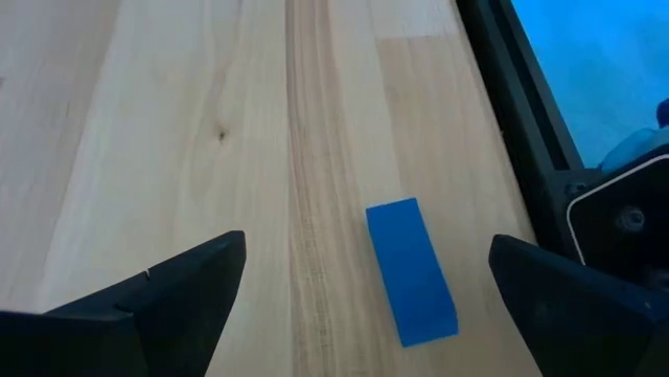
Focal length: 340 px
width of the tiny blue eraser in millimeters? 21 mm
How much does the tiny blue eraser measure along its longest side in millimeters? 51 mm
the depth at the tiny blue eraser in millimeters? 122 mm
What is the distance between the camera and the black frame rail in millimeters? 152 mm
